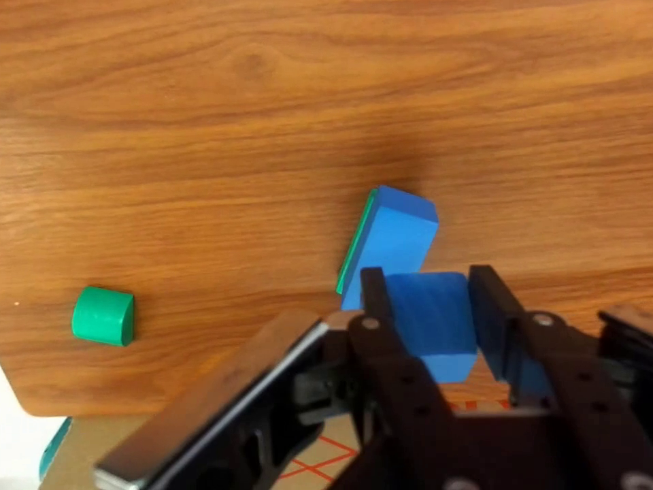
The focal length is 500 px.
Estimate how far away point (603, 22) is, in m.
0.219
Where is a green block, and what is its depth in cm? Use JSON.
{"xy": [102, 320], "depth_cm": 29.5}
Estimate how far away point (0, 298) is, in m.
0.312
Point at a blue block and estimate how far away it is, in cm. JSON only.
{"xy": [428, 297], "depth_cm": 17.1}
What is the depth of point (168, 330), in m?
0.313
